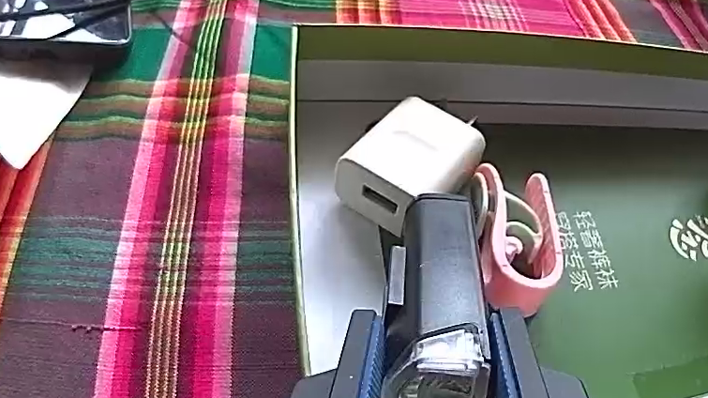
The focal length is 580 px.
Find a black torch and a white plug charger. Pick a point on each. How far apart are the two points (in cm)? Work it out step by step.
Black torch: pixel (438, 288), depth ≈ 13.0 cm
White plug charger: pixel (396, 164), depth ≈ 17.1 cm
Gap across the image ≈ 3.1 cm
Depth gap = 17.1 - 13.0 = 4.1 cm
Straight-line distance = sqrt(gap across the image^2 + depth gap^2) = sqrt(3.1^2 + 4.1^2) = 5.1 cm
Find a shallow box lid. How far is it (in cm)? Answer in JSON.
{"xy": [314, 138], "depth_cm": 20.0}
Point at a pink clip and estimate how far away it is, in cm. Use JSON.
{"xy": [507, 245], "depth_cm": 16.4}
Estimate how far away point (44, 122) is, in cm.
16.7
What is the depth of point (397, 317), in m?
0.126
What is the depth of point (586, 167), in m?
0.217
